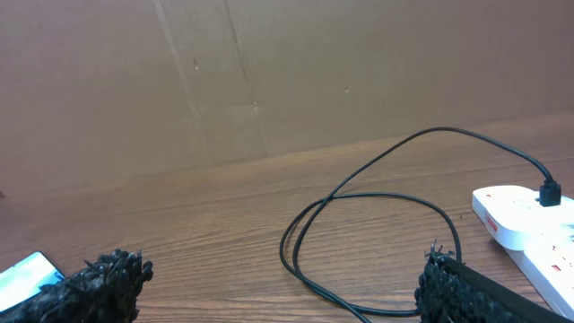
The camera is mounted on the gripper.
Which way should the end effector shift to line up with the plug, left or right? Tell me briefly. Right.
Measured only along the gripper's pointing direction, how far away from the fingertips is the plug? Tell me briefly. About 15.1 cm.
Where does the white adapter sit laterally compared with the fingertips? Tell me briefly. Roughly 21.7 cm right.
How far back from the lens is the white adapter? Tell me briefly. Somewhere near 25.4 cm.
